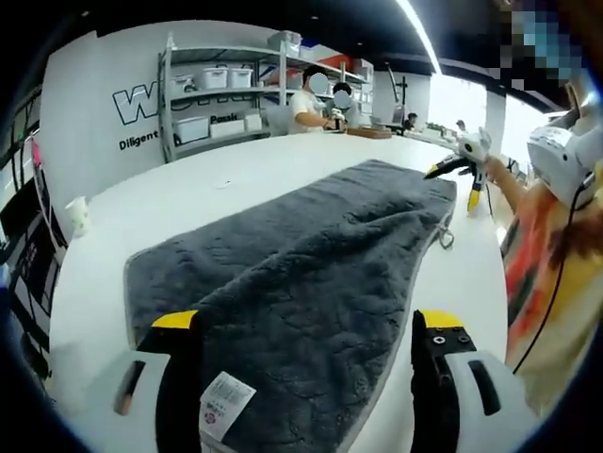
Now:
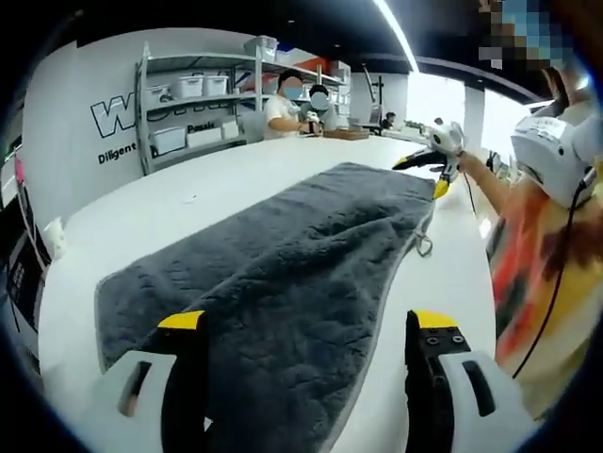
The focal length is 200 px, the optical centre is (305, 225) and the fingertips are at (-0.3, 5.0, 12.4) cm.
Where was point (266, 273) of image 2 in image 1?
[313, 249]
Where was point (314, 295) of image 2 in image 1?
[353, 273]
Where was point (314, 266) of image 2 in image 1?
[352, 248]
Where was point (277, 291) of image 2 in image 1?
[320, 267]
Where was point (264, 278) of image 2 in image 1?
[312, 254]
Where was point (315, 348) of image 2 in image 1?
[357, 319]
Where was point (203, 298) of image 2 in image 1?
[252, 270]
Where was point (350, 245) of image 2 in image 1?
[383, 232]
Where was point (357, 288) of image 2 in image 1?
[390, 268]
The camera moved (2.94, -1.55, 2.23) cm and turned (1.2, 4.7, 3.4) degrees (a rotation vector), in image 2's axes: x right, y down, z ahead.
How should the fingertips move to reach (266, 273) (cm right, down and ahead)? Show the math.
Match in image 1: (313, 249)
Lens distortion: small
Without the rotation = (313, 249) rotated by (-1.2, -4.7, -3.4) degrees = (298, 253)
Disparity in x = 298 − 266 = 32 px
Pixels from centre = 298 − 305 = -7 px
Depth = (focal length × move right − pixels from centre × move ahead) / disparity = (200 × 2.94 − (-7) × 2.23) / 32 = (588 − (-15.61)) / 32 = 603.61 / 32 = 18.9 cm
Right of the camera ≈ -3.8 cm
Down from the camera ≈ 4.7 cm
From the fingertips = (right, down, depth) − fingertips = (-3.8, 4.7, 18.9) − (-0.3, 5.0, 12.4) = (-3.5, -0.3, 6.5) cm
Between the fingers? no
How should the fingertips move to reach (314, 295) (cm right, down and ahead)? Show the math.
Match in image 1: (353, 273)
Lens distortion: too large to triangulate
Depth ≈ 18.7 cm
Right of the camera ≈ 0.9 cm
Down from the camera ≈ 6.9 cm
From the fingertips = (right, down, depth) − fingertips = (0.9, 6.9, 18.7) − (-0.3, 5.0, 12.4) = (1.2, 1.9, 6.3) cm
Between the fingers? no
